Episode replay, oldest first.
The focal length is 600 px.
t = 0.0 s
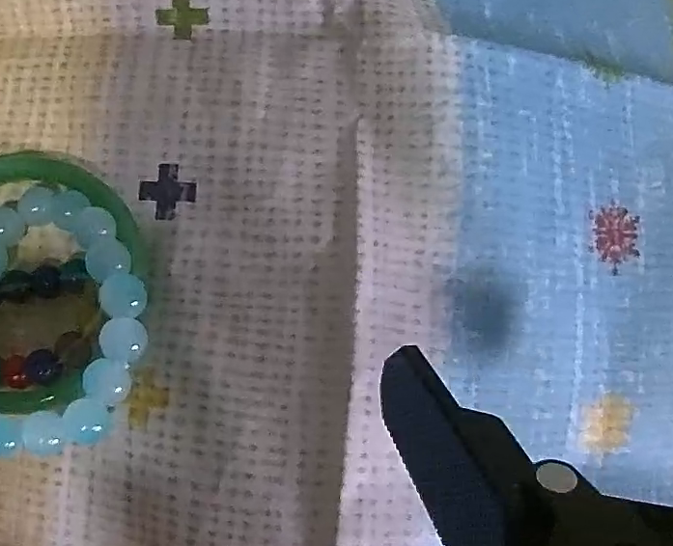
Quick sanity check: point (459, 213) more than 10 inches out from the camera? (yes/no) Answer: no
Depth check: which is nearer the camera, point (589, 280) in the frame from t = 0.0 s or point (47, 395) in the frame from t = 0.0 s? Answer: point (47, 395) in the frame from t = 0.0 s
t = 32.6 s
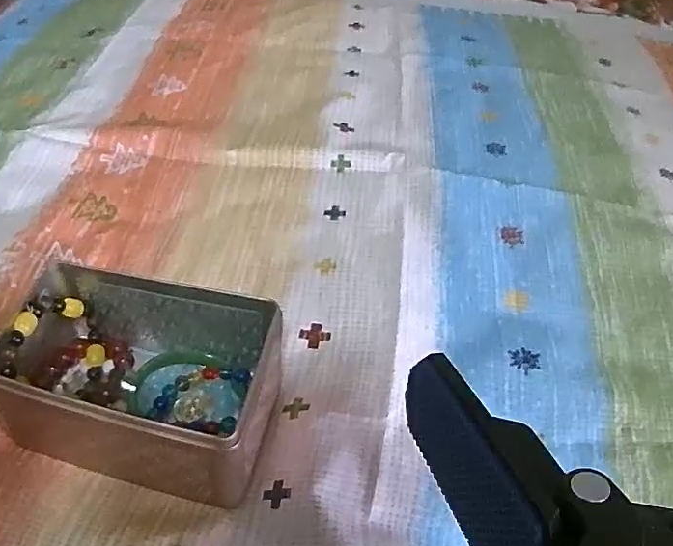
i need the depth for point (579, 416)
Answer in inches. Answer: 13.5 inches
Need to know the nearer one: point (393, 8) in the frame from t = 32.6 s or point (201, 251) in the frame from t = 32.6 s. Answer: point (201, 251) in the frame from t = 32.6 s
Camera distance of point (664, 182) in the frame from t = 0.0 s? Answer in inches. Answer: 7.2 inches
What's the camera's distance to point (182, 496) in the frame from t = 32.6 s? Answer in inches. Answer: 11.3 inches
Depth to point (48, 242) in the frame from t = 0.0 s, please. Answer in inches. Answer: 6.0 inches
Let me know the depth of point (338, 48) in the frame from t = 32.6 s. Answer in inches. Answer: 25.3 inches
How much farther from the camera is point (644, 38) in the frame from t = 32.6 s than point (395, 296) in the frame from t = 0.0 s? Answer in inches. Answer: 22.8 inches
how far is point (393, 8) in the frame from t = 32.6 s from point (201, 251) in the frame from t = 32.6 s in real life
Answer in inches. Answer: 19.3 inches
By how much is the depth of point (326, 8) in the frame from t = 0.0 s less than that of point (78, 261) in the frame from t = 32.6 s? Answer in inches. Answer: 9.1 inches
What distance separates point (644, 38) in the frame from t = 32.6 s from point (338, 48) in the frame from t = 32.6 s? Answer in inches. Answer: 18.7 inches
